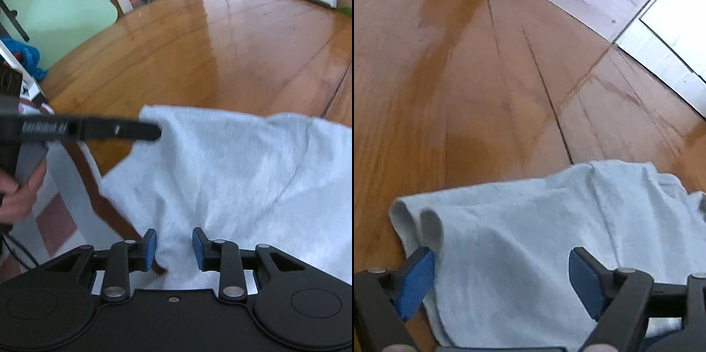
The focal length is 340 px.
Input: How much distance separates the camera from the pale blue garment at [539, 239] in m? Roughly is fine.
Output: 0.23 m
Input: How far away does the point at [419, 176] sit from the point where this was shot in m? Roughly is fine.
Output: 0.22 m
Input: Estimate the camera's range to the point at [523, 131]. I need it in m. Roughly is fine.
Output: 0.34 m
